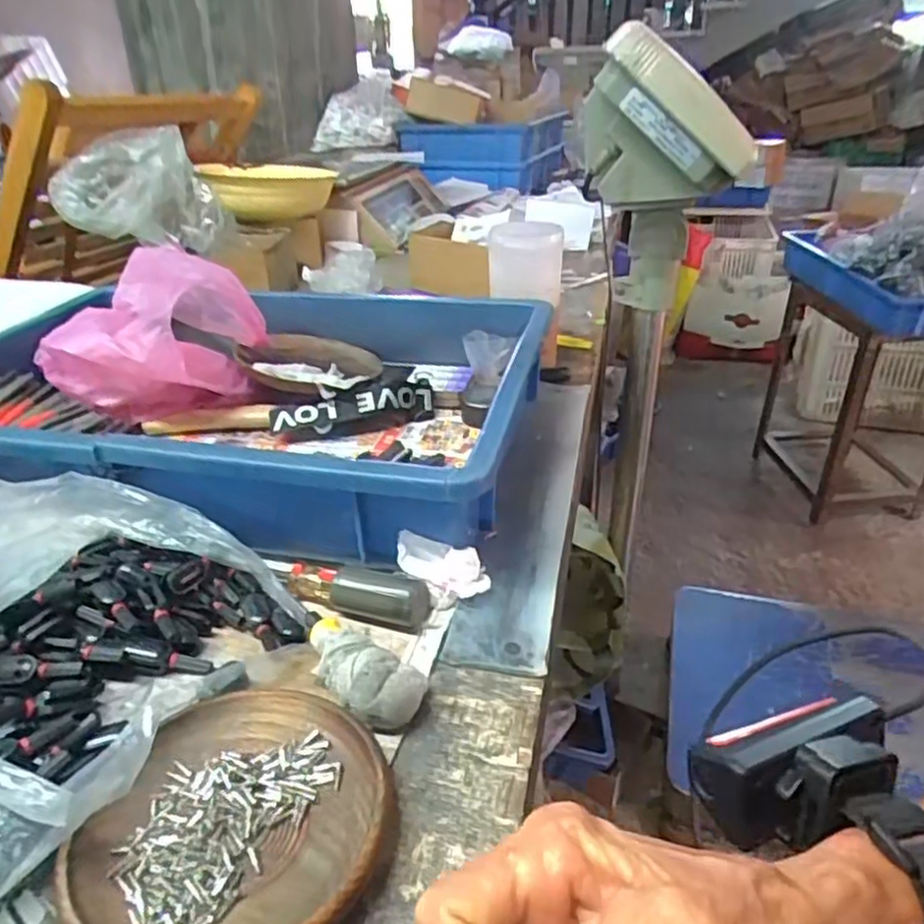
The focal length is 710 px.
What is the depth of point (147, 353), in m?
0.50
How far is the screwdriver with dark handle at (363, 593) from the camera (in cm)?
37.2
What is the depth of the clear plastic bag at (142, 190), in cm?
78.9
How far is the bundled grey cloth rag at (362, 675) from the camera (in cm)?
32.5
